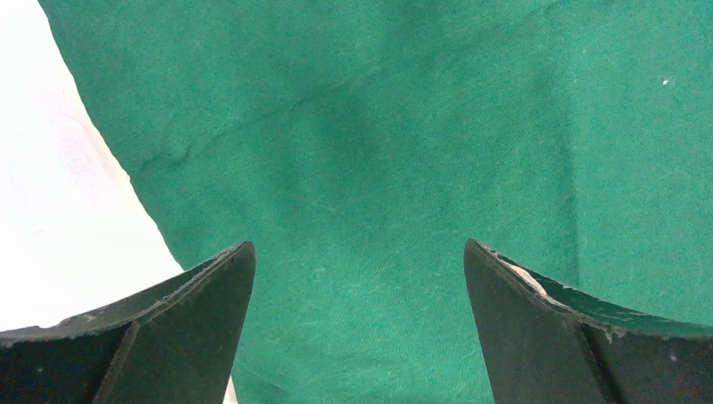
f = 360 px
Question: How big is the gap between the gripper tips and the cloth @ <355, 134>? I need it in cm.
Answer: 8.7 cm

